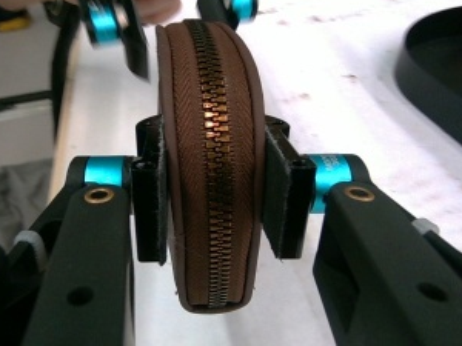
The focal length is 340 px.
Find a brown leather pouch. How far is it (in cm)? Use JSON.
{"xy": [208, 86], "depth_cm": 9.5}
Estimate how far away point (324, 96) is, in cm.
28.1
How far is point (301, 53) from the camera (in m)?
0.332
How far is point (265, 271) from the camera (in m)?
0.184
